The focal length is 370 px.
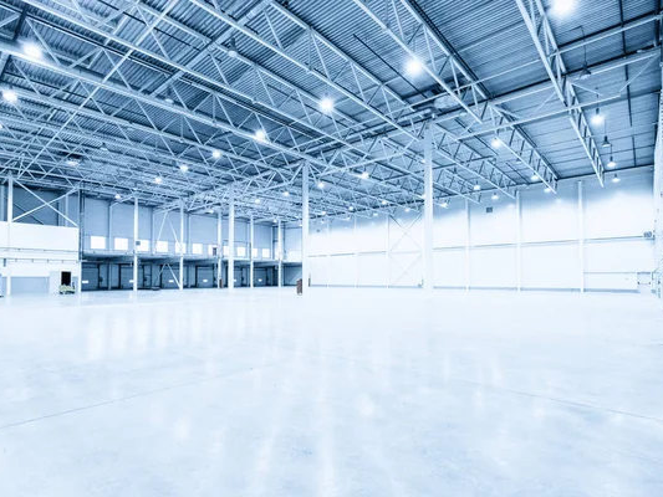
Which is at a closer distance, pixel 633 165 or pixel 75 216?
pixel 633 165

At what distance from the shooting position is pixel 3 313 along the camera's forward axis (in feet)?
41.2

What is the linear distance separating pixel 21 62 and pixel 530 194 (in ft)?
106

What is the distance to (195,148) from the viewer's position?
23.0 metres

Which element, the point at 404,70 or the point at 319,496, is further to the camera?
the point at 404,70

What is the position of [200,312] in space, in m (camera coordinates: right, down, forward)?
(-4.44, 2.19, 12.65)

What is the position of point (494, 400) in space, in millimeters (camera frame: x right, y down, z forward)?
(1535, 1435, 3446)

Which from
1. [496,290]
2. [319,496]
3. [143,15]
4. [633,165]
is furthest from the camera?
[496,290]

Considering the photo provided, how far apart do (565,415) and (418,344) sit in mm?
3278

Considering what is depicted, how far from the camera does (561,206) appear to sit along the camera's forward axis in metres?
28.5

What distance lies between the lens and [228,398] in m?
3.61

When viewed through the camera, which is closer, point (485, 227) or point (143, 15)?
point (143, 15)

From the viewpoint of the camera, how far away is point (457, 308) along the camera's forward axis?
13529 millimetres

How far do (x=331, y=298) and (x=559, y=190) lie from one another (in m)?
21.1

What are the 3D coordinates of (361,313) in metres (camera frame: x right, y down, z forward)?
(0.97, 2.10, 11.85)

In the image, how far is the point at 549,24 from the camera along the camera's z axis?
11.6 metres

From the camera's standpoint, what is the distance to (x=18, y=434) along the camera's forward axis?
9.34ft

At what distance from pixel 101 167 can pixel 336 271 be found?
25.2 metres

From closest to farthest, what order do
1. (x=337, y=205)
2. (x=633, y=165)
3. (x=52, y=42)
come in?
(x=52, y=42), (x=633, y=165), (x=337, y=205)

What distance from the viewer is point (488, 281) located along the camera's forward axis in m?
31.3

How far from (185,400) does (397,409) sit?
200 centimetres

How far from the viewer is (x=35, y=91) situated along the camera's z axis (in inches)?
582

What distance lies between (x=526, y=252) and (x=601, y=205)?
603 centimetres
